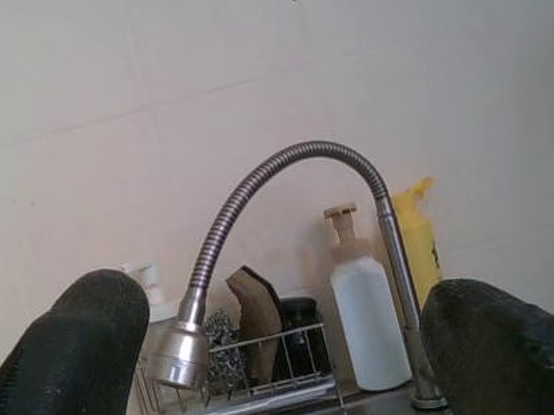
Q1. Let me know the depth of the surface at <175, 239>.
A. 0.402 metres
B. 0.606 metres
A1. B

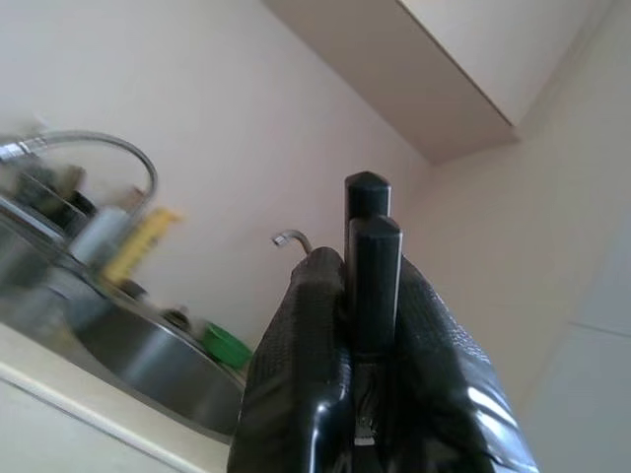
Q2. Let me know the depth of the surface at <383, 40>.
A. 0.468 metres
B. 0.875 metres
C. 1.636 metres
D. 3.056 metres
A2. B

